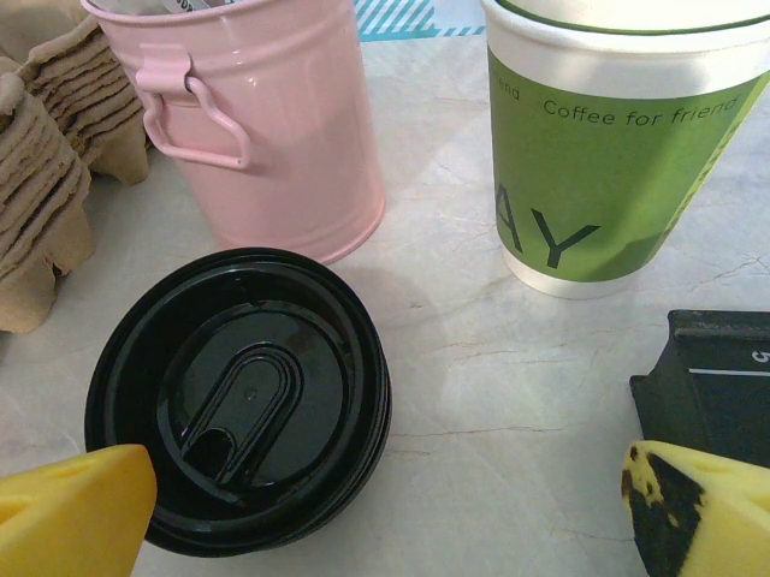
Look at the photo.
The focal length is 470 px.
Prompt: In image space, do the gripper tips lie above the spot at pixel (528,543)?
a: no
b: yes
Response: b: yes

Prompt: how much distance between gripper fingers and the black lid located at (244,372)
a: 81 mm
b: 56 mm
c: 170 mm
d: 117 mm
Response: a: 81 mm

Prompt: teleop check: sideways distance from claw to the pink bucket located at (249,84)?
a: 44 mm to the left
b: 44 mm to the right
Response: a: 44 mm to the left

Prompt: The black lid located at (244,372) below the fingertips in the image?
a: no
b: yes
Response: a: no

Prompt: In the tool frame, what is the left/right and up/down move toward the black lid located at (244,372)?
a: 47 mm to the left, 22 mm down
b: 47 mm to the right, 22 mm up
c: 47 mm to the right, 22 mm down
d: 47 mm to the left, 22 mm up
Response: a: 47 mm to the left, 22 mm down

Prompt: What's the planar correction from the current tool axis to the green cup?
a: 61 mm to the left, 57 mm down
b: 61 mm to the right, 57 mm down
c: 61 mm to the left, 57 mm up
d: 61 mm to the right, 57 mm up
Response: d: 61 mm to the right, 57 mm up

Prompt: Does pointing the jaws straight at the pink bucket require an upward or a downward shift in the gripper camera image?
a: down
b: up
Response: b: up

